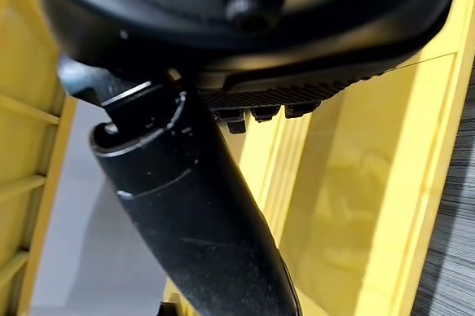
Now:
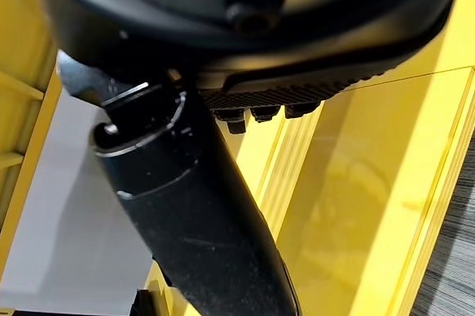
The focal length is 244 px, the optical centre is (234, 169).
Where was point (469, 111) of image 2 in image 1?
[454, 97]
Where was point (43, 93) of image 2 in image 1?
[58, 117]
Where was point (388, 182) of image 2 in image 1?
[384, 170]
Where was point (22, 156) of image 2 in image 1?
[44, 178]
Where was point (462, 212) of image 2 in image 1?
[459, 192]
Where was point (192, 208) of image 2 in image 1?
on the gripper
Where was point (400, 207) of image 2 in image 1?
[397, 193]
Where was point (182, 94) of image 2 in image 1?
on the gripper
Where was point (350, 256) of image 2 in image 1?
[356, 243]
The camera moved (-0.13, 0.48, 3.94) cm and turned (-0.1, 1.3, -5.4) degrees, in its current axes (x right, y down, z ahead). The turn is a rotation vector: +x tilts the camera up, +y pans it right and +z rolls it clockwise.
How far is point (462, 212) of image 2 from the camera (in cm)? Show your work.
In image 1: (459, 192)
Lens distortion: small
With the camera's turn undone = (459, 192) rotated by (0.1, -1.3, 5.4) degrees = (446, 211)
Parallax in x = 446 - 462 = -16 px
Pixels from centre = 446 - 234 = 212 px
Depth = (focal length * move right - pixels from centre * move ahead) / parallax = (244 * (-0.13) - 212 * 3.94) / (-16) = (-31.72 - 835.28) / (-16) = -867 / (-16) = 54.2 cm
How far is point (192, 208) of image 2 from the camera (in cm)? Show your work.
In image 1: it moves with the camera, so can't triangulate
Depth: about 5.8 cm
